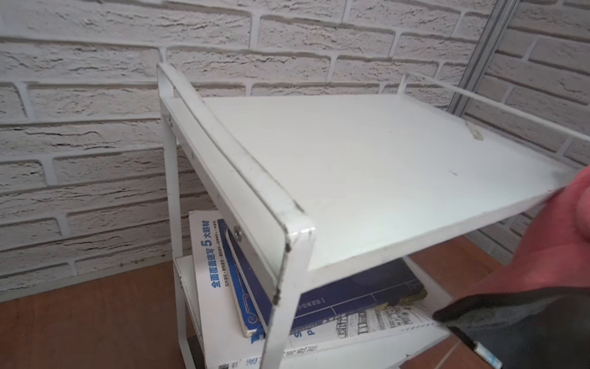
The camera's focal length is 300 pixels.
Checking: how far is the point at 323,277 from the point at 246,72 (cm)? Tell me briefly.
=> Close to 42.8 centimetres.
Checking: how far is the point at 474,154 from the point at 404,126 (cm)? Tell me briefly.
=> Close to 6.1 centimetres.
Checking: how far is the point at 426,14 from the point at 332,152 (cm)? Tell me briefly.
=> Close to 55.5 centimetres.
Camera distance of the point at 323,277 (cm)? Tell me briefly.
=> Its depth is about 12.6 centimetres.
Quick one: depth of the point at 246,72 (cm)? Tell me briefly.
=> Roughly 49.1 centimetres from the viewpoint.
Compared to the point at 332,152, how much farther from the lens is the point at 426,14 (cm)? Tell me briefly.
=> The point at 426,14 is 42.1 centimetres farther back.
